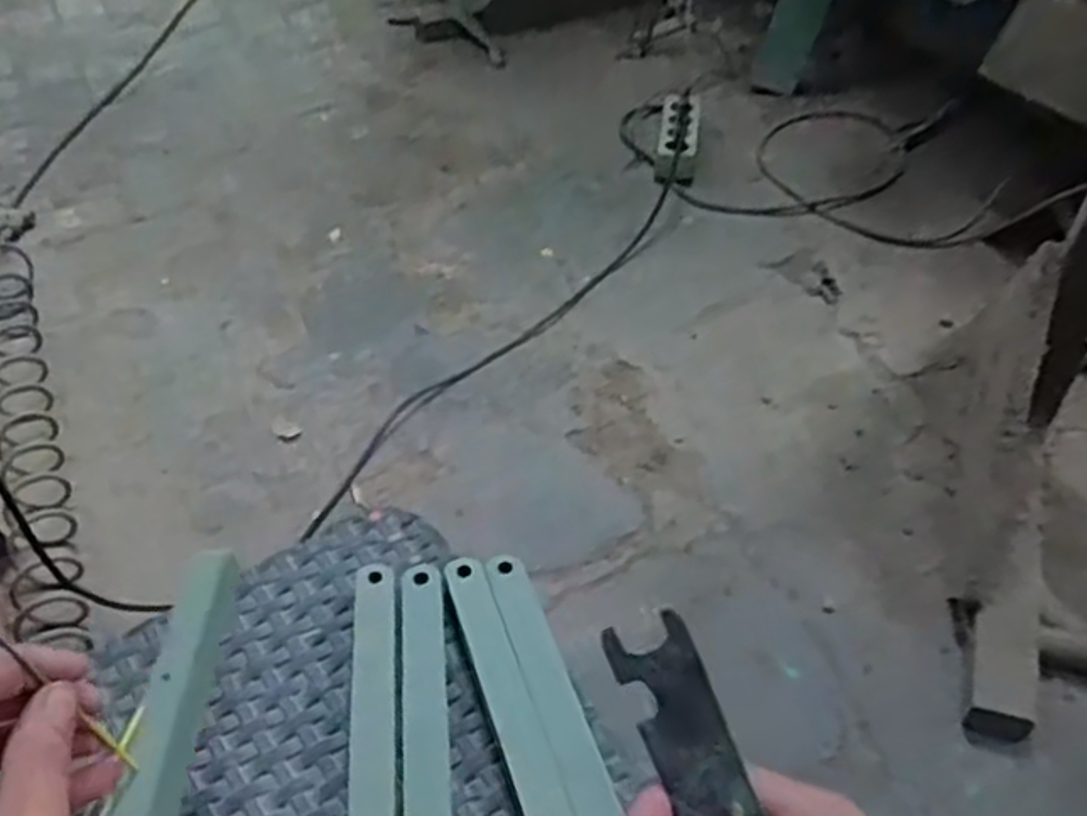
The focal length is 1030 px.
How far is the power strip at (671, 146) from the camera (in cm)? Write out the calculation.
Edges: (691, 94), (680, 183)
Actual size ≈ 14.1 cm
Apparent size = sqrt((691 - 680)^2 + (183 - 94)^2) = 90 px
Depth = focal length * actual size / apparent size = 1030 * 14.1 / 90 = 161.4 cm
